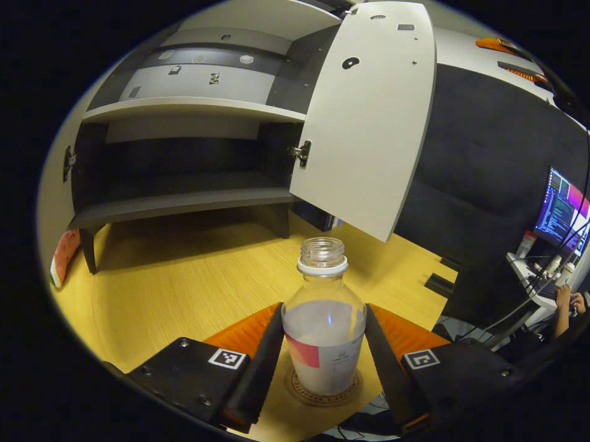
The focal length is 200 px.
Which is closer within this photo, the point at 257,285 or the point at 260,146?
the point at 257,285

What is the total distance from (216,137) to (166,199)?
0.29m

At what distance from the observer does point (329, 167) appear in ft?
1.03

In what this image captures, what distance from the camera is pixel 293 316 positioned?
0.11m

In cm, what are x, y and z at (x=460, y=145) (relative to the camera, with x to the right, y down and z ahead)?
(79.3, -43.9, 64.6)

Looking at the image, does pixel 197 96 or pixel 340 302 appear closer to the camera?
pixel 340 302

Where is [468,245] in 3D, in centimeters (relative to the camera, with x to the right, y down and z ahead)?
(91.5, 14.8, 73.8)

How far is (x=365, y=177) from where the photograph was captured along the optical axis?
0.26 meters

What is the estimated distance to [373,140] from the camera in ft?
0.79

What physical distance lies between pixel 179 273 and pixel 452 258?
687 mm

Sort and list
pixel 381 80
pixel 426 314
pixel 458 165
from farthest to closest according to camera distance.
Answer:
pixel 458 165, pixel 426 314, pixel 381 80

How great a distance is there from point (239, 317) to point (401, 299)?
11.34 inches

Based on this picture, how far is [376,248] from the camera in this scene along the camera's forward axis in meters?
0.49

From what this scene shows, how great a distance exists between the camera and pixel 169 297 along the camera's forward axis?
0.25 metres

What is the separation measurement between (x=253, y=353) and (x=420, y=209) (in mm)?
1091

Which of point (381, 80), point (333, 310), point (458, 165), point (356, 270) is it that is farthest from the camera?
point (458, 165)

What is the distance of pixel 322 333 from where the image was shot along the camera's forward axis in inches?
3.80

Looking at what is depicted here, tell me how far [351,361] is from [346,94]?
403 millimetres

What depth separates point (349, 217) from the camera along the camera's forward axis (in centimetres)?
29.3

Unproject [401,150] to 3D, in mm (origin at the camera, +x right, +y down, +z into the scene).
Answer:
(132, -104, 210)

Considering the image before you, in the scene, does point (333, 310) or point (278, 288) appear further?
point (278, 288)

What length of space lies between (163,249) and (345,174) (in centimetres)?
40.1

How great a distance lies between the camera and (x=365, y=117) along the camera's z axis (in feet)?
0.80
